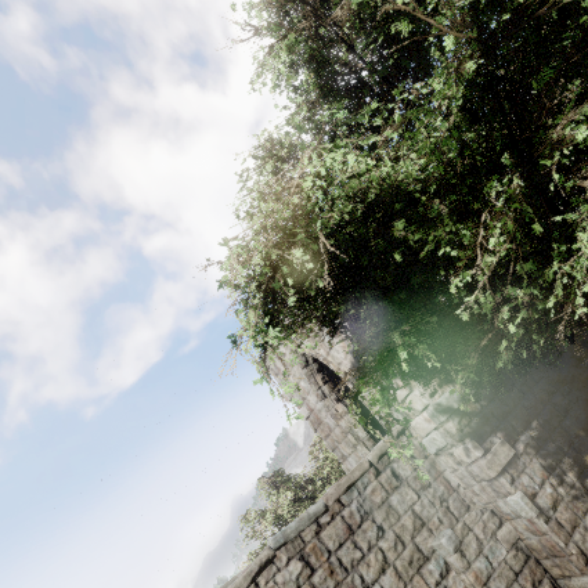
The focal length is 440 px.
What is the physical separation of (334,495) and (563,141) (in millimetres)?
7295

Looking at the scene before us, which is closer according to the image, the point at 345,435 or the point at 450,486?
the point at 450,486

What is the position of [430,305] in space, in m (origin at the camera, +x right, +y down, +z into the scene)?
(2.11, 0.17, 6.55)

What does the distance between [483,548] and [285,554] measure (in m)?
3.67

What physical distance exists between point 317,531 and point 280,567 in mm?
865

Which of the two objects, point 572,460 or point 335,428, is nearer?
point 572,460

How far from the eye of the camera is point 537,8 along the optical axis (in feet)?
11.3

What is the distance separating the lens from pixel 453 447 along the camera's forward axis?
8.59 meters

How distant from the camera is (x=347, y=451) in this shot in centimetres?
1274

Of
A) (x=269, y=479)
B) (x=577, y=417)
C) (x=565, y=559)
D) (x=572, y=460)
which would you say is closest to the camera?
(x=565, y=559)

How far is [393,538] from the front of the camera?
8.23 meters

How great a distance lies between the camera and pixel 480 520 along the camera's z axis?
8.23m

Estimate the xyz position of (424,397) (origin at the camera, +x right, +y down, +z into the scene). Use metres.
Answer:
(2.63, 2.07, 8.60)

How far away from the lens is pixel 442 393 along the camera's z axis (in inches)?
342

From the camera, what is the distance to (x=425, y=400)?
8.57 meters

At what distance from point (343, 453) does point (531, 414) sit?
5.92m

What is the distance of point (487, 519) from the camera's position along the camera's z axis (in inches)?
325

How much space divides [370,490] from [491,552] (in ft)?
8.08

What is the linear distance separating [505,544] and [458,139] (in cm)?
778

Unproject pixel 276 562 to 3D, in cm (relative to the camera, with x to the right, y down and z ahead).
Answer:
(-26, 468, 778)

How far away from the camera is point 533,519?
25.0 ft

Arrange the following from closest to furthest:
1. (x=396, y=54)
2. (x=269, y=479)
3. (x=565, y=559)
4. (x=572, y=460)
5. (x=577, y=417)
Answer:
(x=396, y=54) < (x=565, y=559) < (x=572, y=460) < (x=577, y=417) < (x=269, y=479)

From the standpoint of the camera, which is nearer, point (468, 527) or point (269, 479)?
point (468, 527)
